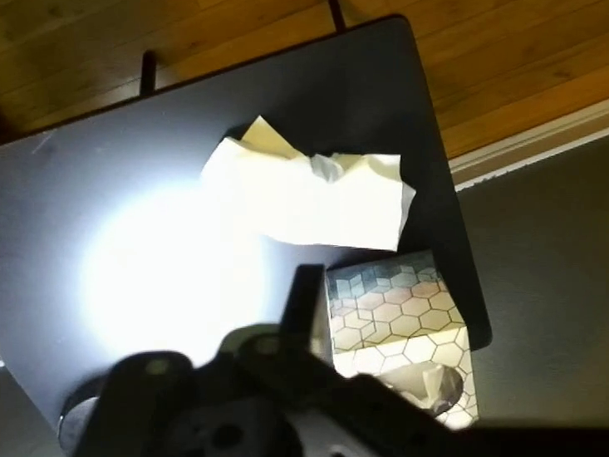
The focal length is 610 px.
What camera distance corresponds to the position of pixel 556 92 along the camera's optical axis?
1185 mm

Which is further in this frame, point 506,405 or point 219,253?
point 506,405

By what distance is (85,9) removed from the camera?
3.738ft

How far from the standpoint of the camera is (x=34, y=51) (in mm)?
1176

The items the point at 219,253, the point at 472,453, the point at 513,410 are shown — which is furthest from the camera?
the point at 513,410

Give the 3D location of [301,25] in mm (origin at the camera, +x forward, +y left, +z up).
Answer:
(1140, 5, 379)

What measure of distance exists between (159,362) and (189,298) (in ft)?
1.682

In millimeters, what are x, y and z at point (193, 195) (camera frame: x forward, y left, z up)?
(561, 99, 30)

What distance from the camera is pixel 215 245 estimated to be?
58.5 centimetres

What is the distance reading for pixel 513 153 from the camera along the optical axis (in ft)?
3.877

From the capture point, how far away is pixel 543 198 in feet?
3.340

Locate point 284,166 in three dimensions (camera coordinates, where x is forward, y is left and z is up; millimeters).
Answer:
(520, 16, 52)

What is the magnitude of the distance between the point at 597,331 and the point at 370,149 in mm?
410

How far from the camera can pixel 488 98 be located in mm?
1194

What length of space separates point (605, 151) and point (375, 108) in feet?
2.389

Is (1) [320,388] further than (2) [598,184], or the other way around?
(2) [598,184]

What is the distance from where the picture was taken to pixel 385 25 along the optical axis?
48.7 cm

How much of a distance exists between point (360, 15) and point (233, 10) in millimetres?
233

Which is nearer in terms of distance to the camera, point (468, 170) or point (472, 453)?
point (472, 453)

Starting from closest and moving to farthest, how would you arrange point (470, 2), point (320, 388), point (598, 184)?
point (320, 388)
point (598, 184)
point (470, 2)

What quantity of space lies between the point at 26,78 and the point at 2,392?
0.572 meters

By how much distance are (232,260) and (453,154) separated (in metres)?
0.783

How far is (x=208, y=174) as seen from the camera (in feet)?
1.791
